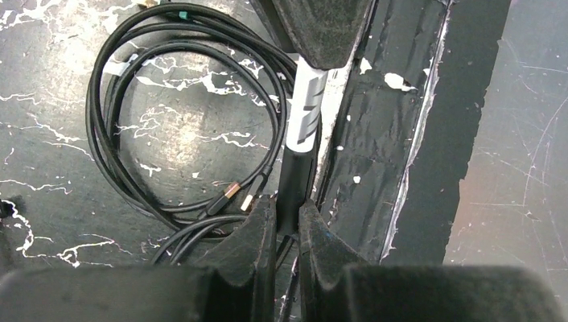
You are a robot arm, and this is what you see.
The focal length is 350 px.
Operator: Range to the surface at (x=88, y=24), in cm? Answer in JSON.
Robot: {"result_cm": 26.7}
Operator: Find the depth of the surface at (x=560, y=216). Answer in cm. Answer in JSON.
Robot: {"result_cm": 31.4}
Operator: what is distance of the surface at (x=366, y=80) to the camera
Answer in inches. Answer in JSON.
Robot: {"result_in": 11.6}
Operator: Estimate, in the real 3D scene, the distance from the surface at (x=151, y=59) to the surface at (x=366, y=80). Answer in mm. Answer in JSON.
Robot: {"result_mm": 175}
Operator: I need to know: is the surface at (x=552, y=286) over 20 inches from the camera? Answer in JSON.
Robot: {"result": false}
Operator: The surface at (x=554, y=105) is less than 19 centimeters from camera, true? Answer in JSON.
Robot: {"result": false}
